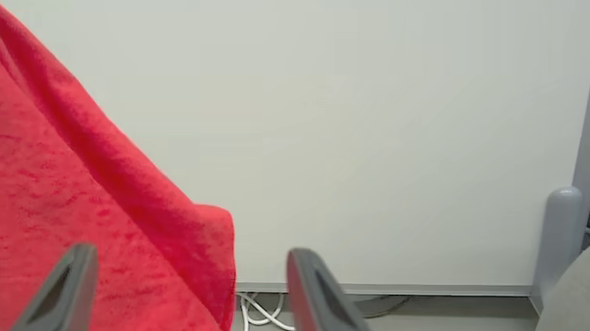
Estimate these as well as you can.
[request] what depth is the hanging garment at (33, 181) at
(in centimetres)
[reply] It's about 14.4 cm away.
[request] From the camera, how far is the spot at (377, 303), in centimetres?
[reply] About 86.6 cm.
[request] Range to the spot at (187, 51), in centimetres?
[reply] That's 67.2 cm.
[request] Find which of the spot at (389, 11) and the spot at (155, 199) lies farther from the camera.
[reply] The spot at (389, 11) lies farther out.
